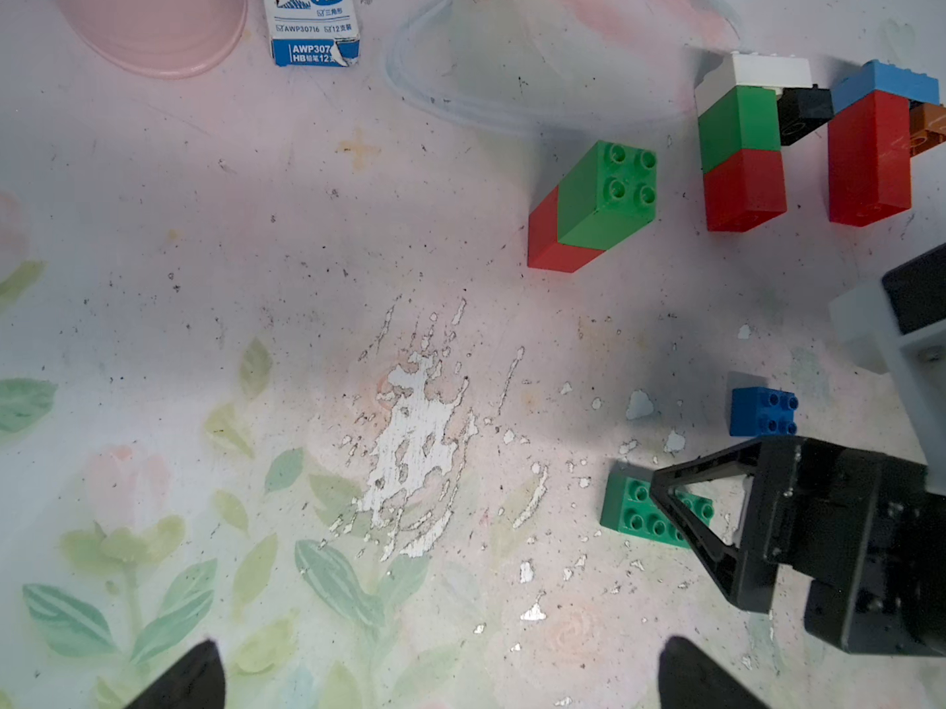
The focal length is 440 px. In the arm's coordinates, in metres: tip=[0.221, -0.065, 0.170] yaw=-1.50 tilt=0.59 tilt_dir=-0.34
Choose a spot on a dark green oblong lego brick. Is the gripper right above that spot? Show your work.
Dark green oblong lego brick: at (607, 204)
Spot straight below the gripper: (368, 508)
Error right in the image ≈ 0.105 m
Error up in the image ≈ 0.141 m
Image right, in the arm's axes = (cos(yaw), sin(yaw)) = (cos(-1.50), sin(-1.50)) = (0.071, -0.997)
Image up, in the arm's axes = (-sin(yaw), cos(yaw)) = (0.997, 0.071)
Move = error right × image right + error up × image up = 0.105 × (0.071, -0.997) + 0.141 × (0.997, 0.071) = (0.148, -0.095) m
Target = tip + move = (0.221, -0.065) + (0.148, -0.095) = (0.369, -0.160) m
Distance to move = √(0.148² + (-0.095)²) = 0.176 m
Lined up (within 0.02 m)? 0.176 ≥ 0.02, so no
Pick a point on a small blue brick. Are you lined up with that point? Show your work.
Small blue brick: at (765, 408)
Spot straight below the gripper: (368, 508)
Error right in the image ≈ 0.257 m
Error up in the image ≈ 0.053 m
Image right, in the arm's axes = (cos(yaw), sin(yaw)) = (cos(-1.50), sin(-1.50)) = (0.071, -0.997)
Image up, in the arm's axes = (-sin(yaw), cos(yaw)) = (0.997, 0.071)
Move = error right × image right + error up × image up = 0.257 × (0.071, -0.997) + 0.053 × (0.997, 0.071) = (0.071, -0.252) m
Target = tip + move = (0.221, -0.065) + (0.071, -0.252) = (0.292, -0.317) m
Distance to move = √(0.071² + (-0.252)²) = 0.262 m
Lined up (within 0.02 m)? 0.262 ≥ 0.02, so no
